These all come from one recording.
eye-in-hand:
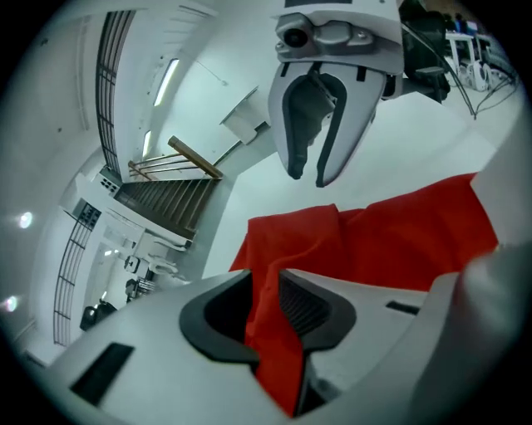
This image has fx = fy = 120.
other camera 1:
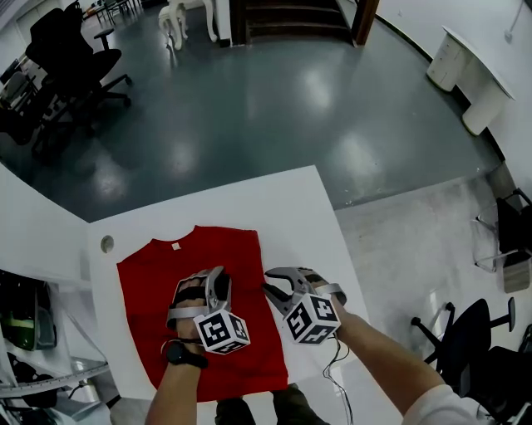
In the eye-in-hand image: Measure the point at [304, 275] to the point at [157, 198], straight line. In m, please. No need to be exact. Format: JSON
{"result_m": 3.7}

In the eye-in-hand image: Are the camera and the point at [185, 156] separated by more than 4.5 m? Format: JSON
{"result": false}

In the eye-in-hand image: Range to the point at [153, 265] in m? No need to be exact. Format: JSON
{"result_m": 1.6}

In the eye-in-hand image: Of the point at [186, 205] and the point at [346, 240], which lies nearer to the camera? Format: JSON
{"result": "point at [346, 240]"}

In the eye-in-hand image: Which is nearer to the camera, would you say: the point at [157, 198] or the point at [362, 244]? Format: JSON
{"result": "point at [362, 244]"}

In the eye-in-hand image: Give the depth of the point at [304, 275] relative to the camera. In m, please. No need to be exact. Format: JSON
{"result_m": 0.1}

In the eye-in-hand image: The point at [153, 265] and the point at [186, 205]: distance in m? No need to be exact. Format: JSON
{"result_m": 1.3}

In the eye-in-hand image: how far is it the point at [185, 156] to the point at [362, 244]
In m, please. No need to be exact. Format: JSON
{"result_m": 2.8}

